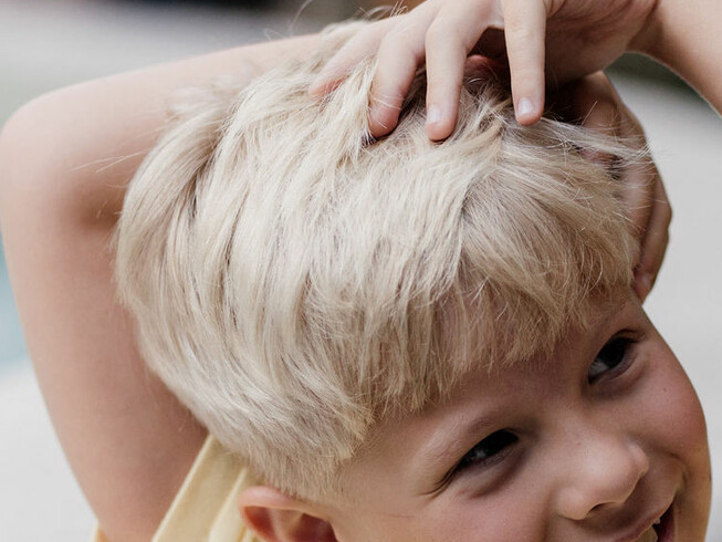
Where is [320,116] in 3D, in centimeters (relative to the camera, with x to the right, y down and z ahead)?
(-2, -9, 96)

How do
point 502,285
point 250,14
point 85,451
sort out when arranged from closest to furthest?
point 502,285 < point 85,451 < point 250,14

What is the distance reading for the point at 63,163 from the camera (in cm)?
108

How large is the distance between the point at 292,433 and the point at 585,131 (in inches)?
10.0

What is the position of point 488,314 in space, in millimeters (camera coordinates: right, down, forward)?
(71, 24, 895)

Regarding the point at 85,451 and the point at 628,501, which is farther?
the point at 85,451

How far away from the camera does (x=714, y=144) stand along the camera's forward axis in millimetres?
2887

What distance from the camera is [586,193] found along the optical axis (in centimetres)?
93

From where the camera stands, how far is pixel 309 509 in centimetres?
99

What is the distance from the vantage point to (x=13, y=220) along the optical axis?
1101 mm

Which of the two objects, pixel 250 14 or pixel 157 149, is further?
pixel 250 14

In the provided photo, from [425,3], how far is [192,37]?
11.5 ft

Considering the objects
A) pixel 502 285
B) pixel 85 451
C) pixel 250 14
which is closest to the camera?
pixel 502 285

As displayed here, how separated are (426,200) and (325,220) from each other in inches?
2.4

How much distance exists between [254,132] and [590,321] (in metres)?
0.23

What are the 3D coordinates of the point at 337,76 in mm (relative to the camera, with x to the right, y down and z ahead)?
(-13, -116, 986)

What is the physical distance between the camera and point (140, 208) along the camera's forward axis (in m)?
1.01

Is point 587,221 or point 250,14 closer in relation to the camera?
point 587,221

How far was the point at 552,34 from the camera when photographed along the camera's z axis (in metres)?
1.02

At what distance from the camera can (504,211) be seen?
90 centimetres

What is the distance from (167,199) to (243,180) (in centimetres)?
6

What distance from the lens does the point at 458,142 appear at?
0.92m

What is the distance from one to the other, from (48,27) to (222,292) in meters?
3.86
